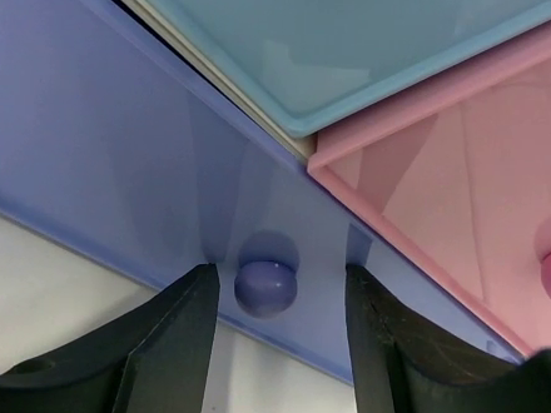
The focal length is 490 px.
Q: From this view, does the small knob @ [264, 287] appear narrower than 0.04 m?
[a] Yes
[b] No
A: a
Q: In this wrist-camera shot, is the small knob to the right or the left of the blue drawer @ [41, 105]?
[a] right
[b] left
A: a
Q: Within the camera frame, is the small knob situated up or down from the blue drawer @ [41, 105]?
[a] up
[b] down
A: b
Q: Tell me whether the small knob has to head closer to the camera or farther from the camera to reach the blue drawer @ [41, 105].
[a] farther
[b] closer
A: b
